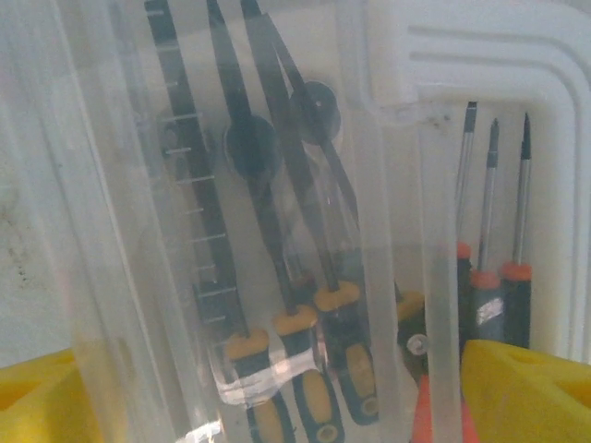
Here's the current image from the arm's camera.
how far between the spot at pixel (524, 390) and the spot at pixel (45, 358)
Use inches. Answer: About 3.9 inches
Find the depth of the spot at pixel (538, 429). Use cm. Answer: About 6.4 centimeters
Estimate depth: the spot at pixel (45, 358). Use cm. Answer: About 7.9 centimeters
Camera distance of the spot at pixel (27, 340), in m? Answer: About 0.183 meters
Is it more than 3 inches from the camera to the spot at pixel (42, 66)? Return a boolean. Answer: True
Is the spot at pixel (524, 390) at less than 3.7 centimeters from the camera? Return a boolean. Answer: False
